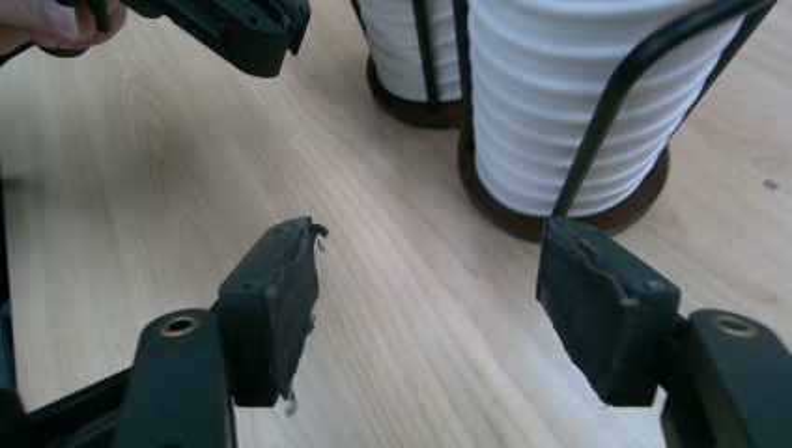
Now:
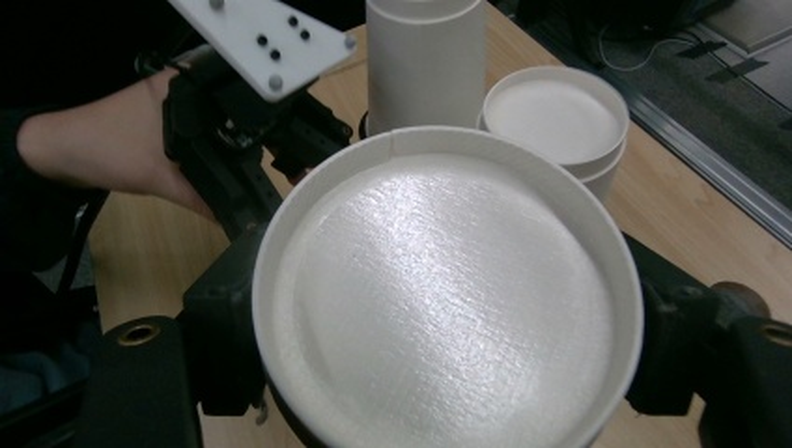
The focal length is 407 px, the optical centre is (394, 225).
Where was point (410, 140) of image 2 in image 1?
moved
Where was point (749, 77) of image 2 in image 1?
out of view
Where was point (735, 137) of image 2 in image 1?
out of view
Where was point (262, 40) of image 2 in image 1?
out of view
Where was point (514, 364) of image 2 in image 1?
out of view
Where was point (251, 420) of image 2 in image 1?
hidden
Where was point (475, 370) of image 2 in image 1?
out of view
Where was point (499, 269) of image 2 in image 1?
out of view
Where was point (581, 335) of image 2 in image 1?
out of view
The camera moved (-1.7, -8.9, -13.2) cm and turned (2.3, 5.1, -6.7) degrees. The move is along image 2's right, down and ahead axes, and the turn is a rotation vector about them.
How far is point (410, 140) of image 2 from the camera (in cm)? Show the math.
In image 1: it moved, so can't triangulate
Estimated depth ≈ 9.0 cm
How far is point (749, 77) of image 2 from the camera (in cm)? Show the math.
In image 1: out of view, so can't triangulate
Estimated depth ≈ 131.6 cm
